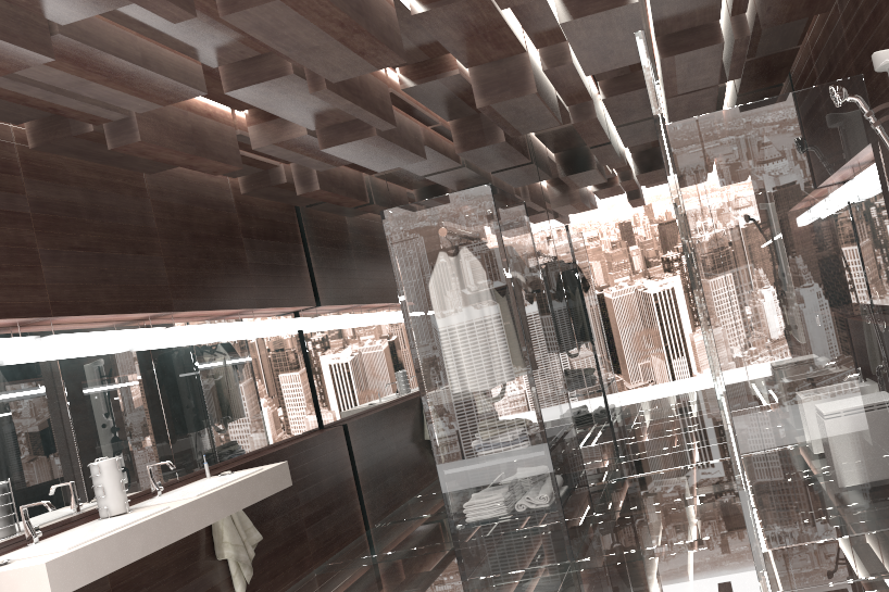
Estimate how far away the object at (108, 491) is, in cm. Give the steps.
Edges: (105, 457), (116, 515)
Real span ≈ 26.3 cm
Span in the image = √((116 - 105)² + (515 - 457)²) = 59 px
Focal length ≈ 960 px
Depth = focal length × real span / span in the image = 960 × 26.3 / 59 = 427.9 cm
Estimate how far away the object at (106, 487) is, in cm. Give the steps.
Edges: (104, 457), (117, 515)
Real span ≈ 26.5 cm
Span in the image = √((117 - 104)² + (515 - 457)²) = 59 px
Depth = focal length × real span / span in the image = 960 × 26.5 / 59 = 431.2 cm
